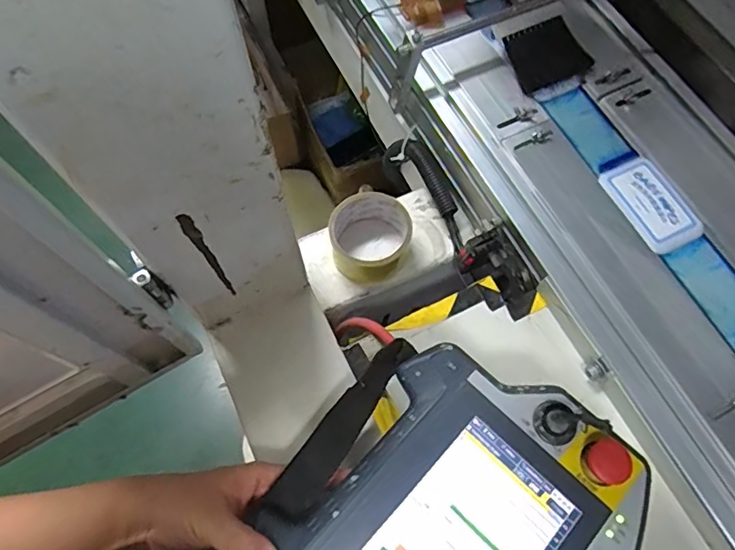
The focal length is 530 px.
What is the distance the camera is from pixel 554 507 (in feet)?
1.140

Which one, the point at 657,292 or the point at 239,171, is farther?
the point at 657,292

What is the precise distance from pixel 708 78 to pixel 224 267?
629 millimetres

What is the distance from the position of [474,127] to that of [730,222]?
0.256 m

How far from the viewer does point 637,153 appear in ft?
1.718

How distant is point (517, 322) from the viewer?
499 millimetres

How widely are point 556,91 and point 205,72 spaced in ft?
1.431

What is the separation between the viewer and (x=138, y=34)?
0.642 ft

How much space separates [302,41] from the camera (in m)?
1.430

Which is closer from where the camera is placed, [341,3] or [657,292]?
[657,292]

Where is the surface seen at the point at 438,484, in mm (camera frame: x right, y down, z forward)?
(47, 140, 352)

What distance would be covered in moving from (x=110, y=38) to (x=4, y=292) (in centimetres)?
15.2

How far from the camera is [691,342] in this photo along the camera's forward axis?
452mm

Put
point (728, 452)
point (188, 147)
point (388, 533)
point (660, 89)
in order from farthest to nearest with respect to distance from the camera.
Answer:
point (660, 89), point (728, 452), point (388, 533), point (188, 147)

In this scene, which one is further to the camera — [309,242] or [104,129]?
[309,242]

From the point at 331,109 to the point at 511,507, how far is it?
41.89 inches

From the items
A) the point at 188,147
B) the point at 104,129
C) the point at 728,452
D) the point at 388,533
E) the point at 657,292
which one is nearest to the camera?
the point at 104,129

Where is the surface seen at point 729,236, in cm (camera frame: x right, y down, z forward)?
(33.6, -3.5, 48.9)

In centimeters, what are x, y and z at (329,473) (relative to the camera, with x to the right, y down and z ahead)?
(-2.7, 14.1, 37.5)

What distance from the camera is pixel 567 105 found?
1.803 feet

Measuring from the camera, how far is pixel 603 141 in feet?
1.743

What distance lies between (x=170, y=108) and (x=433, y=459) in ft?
0.881

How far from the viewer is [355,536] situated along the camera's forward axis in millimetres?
337
